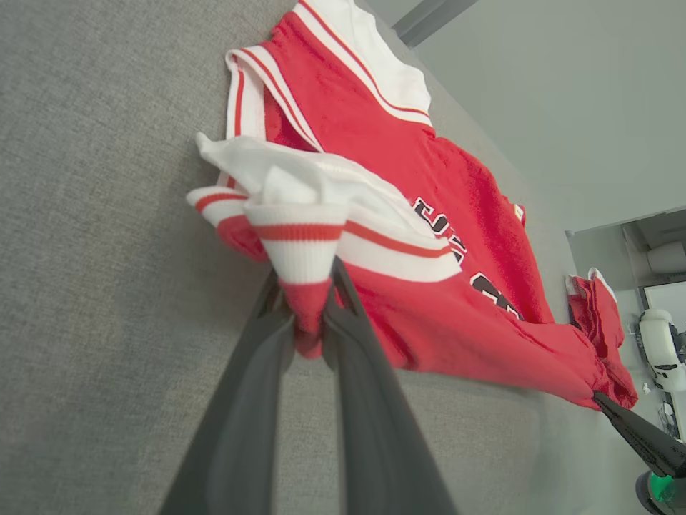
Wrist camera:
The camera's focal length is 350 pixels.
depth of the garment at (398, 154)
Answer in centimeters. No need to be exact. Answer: 28
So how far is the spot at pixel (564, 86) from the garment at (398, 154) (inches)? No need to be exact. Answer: 28
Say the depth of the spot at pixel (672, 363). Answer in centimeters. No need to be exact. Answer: 268
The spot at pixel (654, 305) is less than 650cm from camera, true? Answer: Yes.
